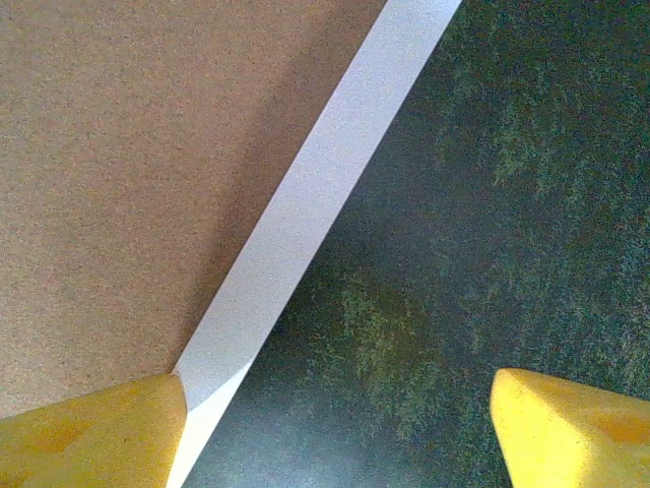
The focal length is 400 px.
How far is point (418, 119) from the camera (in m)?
0.103
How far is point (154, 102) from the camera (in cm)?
8.8
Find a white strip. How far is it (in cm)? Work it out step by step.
Pixel: (256, 290)
Edge pixels: (263, 214), (318, 246)
Size in the image = sqrt((318 - 263)^2 + (246 - 214)^2) = 64 px
Actual size: about 1.6 cm
Distance = focal length * actual size / size in the image = 400 * 1.6 / 64 = 10.0 cm
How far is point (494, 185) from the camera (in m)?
0.110
